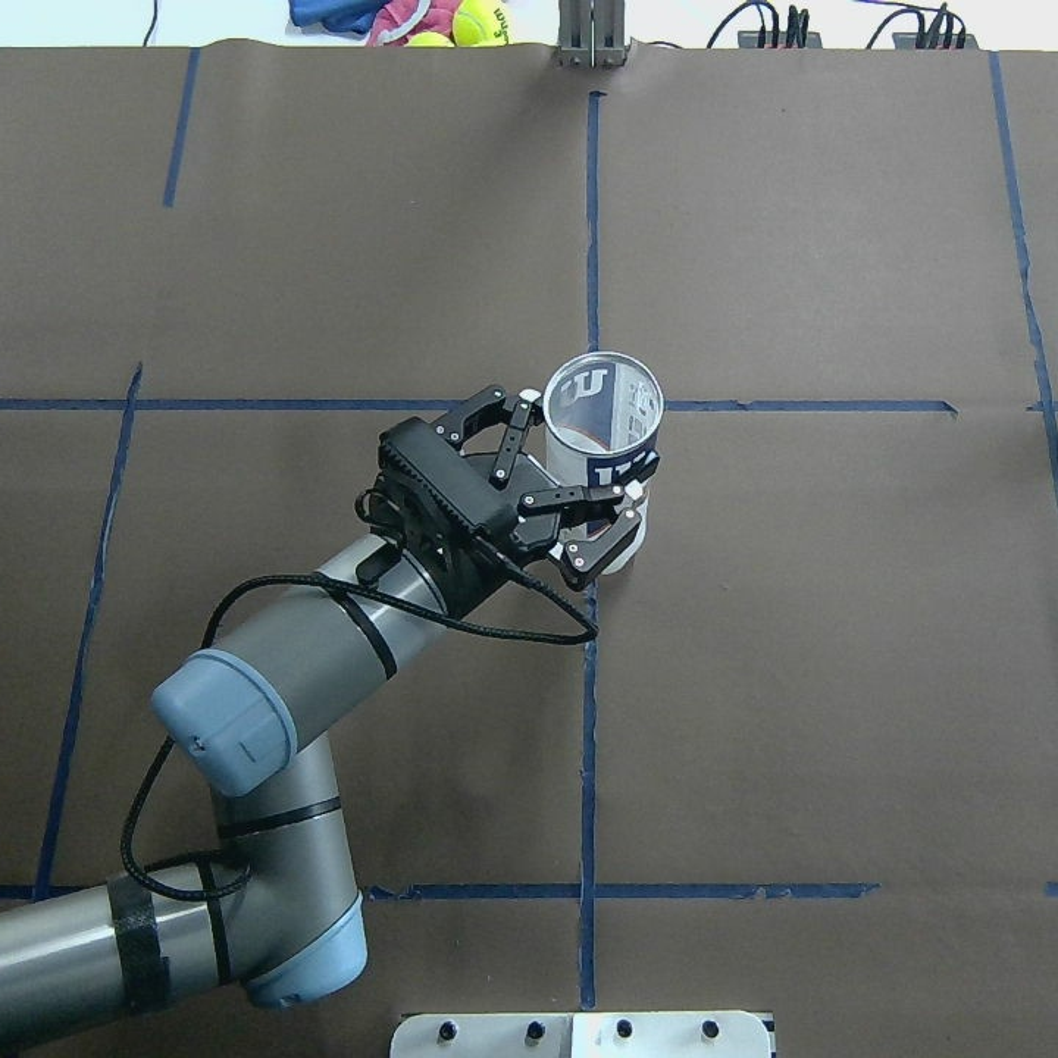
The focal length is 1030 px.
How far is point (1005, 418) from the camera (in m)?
0.896
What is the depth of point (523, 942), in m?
0.740
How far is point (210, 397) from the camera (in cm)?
89.3
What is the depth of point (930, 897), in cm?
75.9
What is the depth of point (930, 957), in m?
0.742
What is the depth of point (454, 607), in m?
0.594
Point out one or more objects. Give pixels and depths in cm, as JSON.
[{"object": "pink cloth", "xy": [390, 18], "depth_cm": 116.7}, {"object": "black power strip", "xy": [753, 27], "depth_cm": 114.3}, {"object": "blue cloth", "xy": [356, 16], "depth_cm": 117.3}, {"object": "aluminium frame post", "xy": [591, 33], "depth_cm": 99.1}]
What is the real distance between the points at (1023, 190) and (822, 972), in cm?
72.7
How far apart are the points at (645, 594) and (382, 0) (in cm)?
78.7
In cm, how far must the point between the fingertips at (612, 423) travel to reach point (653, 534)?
18.4
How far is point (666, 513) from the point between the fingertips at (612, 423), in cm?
18.6
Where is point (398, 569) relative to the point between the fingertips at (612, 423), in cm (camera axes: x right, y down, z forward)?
-11.9, 9.3, -11.7
